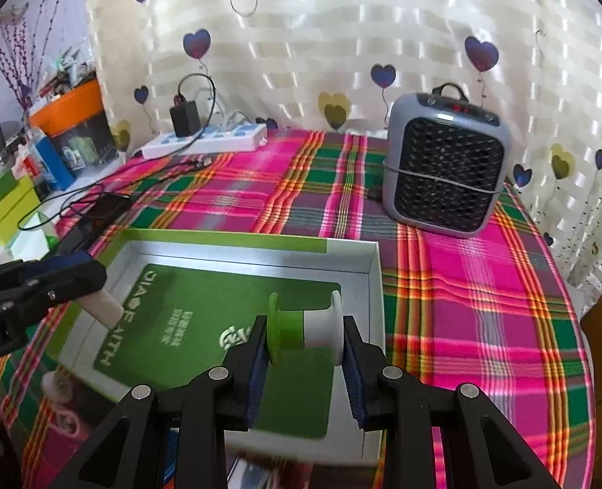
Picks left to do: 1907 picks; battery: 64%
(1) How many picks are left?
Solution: There are 1907 picks left to do.
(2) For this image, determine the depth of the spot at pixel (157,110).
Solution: 48.8 centimetres
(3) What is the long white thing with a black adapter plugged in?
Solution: A power strip
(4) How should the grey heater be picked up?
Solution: Make sure it is off and cool, then lift it by the handle on top.
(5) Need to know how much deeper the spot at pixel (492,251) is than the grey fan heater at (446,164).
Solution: 3.3 centimetres
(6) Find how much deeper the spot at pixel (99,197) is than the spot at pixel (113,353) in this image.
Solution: 17.4 centimetres
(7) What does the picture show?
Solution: A black gripper holds a green and white spool-shaped object over an open box on a colourful plaid tablecloth, with a small grey heater and a power strip behind.
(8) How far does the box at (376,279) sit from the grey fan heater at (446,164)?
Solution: 11.8 centimetres
